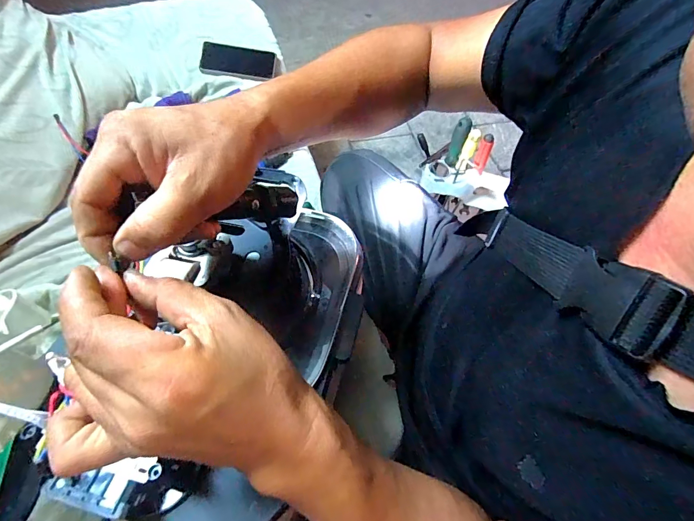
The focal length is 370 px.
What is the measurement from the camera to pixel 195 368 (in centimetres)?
17.5

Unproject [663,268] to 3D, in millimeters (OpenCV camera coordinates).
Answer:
(143, 4, 167)

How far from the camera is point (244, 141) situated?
0.810 feet

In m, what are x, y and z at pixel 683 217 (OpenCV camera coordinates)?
(0.149, -0.019, 0.164)

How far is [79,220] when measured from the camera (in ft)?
0.718

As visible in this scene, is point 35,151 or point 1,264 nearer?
point 1,264

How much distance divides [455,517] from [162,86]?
92.8 cm

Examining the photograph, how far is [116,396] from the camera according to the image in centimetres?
17.2

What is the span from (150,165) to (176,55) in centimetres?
78.6

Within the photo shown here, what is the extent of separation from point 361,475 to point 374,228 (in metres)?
0.380

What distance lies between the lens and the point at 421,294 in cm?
52.2

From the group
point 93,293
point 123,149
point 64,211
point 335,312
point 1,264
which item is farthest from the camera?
point 64,211

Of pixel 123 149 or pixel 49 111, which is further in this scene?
pixel 49 111

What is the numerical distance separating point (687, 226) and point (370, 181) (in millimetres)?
438

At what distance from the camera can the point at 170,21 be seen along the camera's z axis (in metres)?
0.865

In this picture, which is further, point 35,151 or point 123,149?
point 35,151

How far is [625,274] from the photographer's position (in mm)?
174

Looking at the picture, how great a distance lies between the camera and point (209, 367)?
0.589 ft

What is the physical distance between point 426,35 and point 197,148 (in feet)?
0.835

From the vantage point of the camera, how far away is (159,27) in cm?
86.1

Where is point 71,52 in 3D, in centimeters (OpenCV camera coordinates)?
(-55.2, -41.7, 74.2)

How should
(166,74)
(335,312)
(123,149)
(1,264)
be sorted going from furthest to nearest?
1. (166,74)
2. (1,264)
3. (335,312)
4. (123,149)

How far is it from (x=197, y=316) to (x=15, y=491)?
22.4 cm
